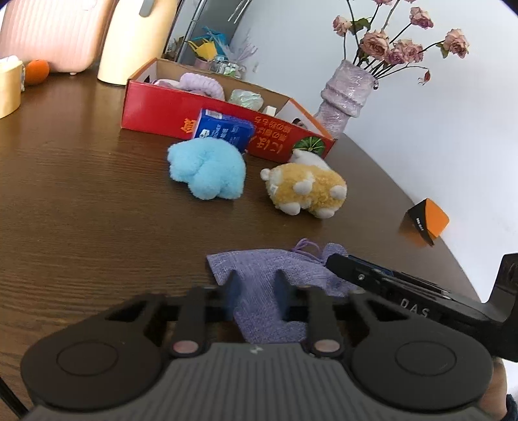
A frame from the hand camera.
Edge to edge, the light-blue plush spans three inches.
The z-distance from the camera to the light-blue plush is nine inches.
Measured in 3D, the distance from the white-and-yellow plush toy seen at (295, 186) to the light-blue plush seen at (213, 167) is three inches.
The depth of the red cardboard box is ten inches.
